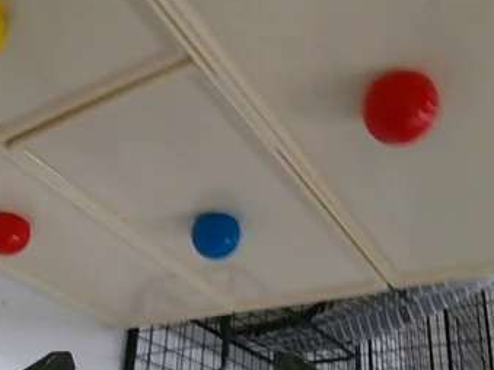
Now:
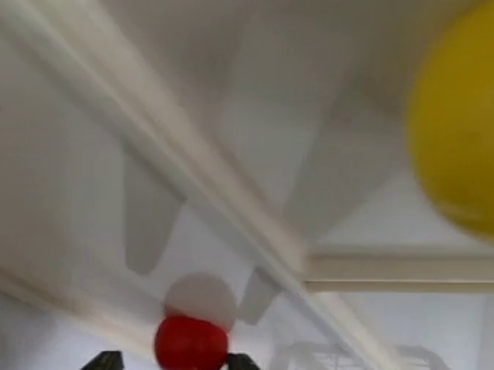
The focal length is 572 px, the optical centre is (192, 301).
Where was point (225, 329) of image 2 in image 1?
[22, 215]
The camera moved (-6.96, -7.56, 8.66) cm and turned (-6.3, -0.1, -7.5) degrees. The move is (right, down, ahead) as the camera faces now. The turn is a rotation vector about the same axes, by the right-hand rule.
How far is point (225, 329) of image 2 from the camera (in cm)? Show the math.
Match in image 1: (22, 215)
Lens distortion: small
With the camera's turn undone = (22, 215) rotated by (6.3, 0.1, 7.5) degrees = (36, 127)
Shift in y = 127 − 329 = -202 px
Pixels from centre = 127 − 301 = -174 px
Depth = (focal length × move down − pixels from centre × move ahead) ÷ shift = (572 × (-7.56) − (-174) × 8.66) ÷ (-202) = (-4324.32 − (-1506.84)) ÷ (-202) = -2817.48 ÷ (-202) = 13.9 cm
